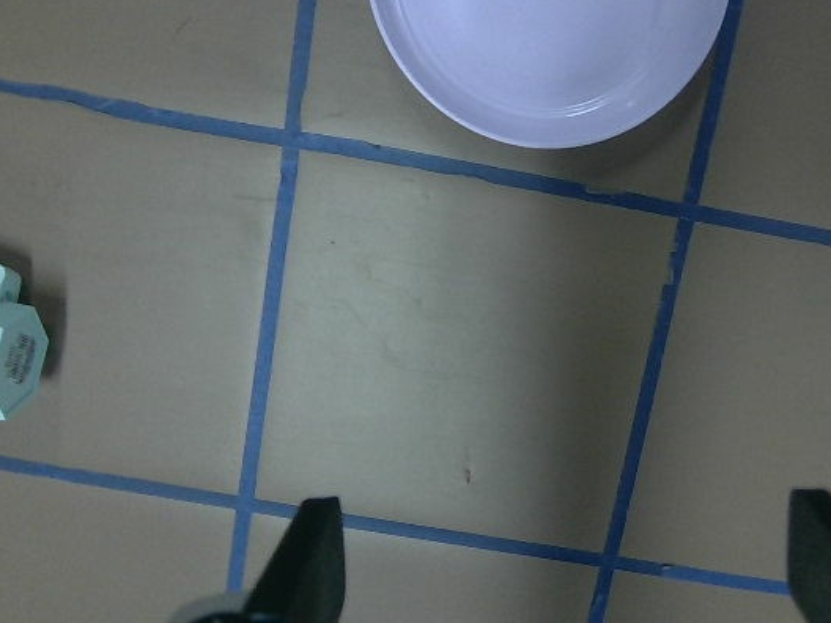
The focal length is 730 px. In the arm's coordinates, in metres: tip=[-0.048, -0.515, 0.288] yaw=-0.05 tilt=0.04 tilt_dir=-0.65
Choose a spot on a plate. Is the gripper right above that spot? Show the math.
Plate: at (551, 0)
Spot straight below the gripper: (513, 277)
Offset right in the picture: about 0.025 m
Offset up in the picture: about 0.162 m
Picture right, in the arm's axes = (cos(yaw), sin(yaw)) = (cos(-0.05), sin(-0.05)) = (0.999, -0.050)
Picture up, in the arm's axes = (-sin(yaw), cos(yaw)) = (0.050, 0.999)
Move = offset right * picture right + offset up * picture up = 0.025 * (0.999, -0.050) + 0.162 * (0.050, 0.999) = (0.033, 0.161) m
Goal = tip + move = (-0.048, -0.515) + (0.033, 0.161) = (-0.015, -0.354) m
Distance to move = sqrt(0.033^2 + 0.161^2) = 0.164 m
Lined up (within 0.02 m)? 0.164 >= 0.02, so no
